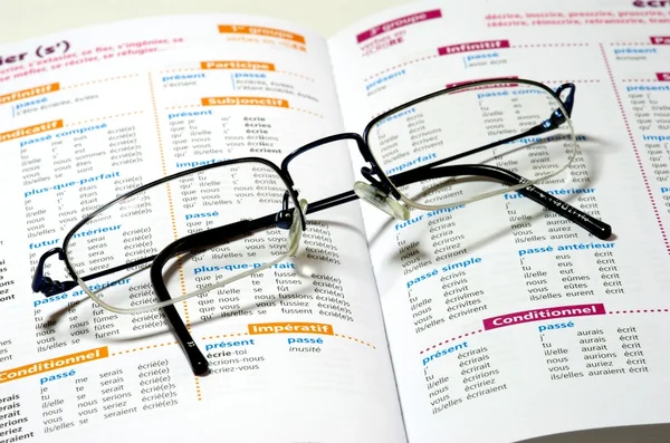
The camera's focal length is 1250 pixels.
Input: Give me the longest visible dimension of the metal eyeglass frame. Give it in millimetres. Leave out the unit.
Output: 131
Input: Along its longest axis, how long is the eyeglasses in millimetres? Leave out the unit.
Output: 134
